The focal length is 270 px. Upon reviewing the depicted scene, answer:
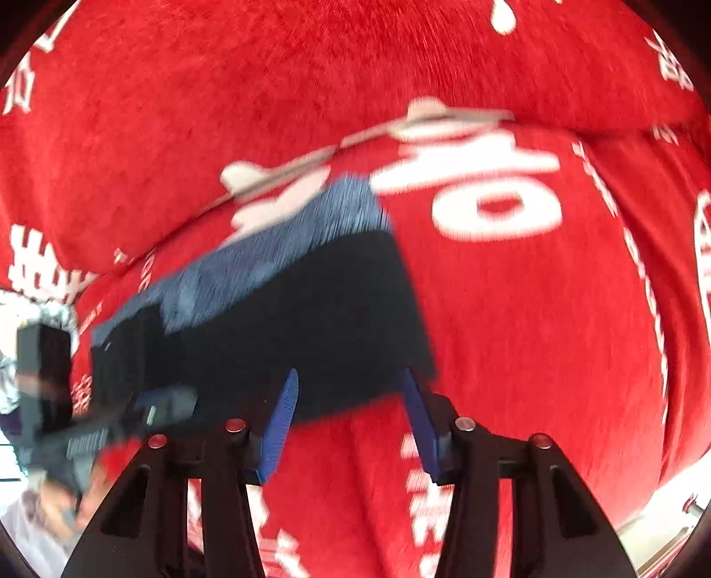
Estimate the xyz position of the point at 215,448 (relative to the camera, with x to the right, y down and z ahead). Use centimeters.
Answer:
(-4.2, 4.3, 6.5)

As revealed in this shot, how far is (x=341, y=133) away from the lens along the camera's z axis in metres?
0.234

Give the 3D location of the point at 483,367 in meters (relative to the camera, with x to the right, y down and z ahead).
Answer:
(0.087, 0.043, 0.171)

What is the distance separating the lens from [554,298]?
16.5cm

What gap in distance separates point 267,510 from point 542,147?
453 millimetres

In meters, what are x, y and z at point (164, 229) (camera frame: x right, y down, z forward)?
(-0.256, -0.100, 0.286)

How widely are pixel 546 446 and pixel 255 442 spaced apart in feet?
0.299

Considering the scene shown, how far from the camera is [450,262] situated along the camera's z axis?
0.197m

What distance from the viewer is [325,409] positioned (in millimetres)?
185

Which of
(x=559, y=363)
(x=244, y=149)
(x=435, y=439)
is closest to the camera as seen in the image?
(x=435, y=439)

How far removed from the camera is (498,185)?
0.669 ft

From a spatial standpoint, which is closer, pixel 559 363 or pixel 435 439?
pixel 435 439

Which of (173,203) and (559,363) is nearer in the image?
(559,363)

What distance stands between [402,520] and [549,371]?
15.5 cm

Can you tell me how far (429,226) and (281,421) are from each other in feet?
0.595

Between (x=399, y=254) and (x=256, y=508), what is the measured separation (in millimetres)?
268

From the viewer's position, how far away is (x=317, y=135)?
23.1 centimetres

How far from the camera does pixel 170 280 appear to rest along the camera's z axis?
0.266 m

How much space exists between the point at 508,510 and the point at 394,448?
0.342ft

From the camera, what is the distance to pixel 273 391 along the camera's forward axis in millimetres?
100

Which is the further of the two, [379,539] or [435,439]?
[379,539]

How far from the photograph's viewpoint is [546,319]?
0.164 meters

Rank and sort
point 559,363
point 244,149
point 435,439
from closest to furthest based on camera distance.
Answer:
point 435,439 → point 559,363 → point 244,149
